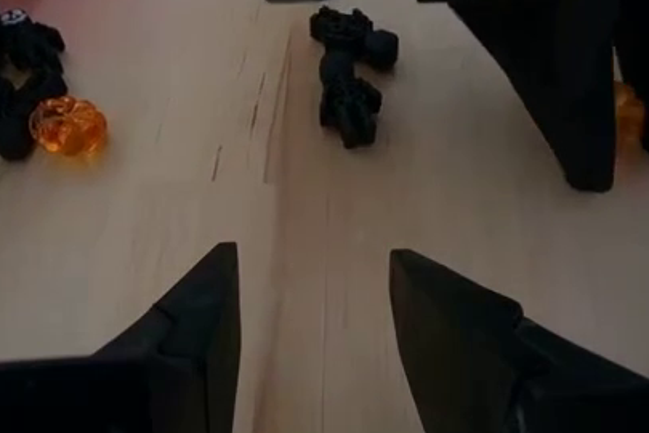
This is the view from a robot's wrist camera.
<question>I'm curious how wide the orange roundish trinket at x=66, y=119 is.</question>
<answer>around 0.024 metres</answer>
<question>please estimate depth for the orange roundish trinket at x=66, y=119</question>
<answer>around 0.171 metres</answer>
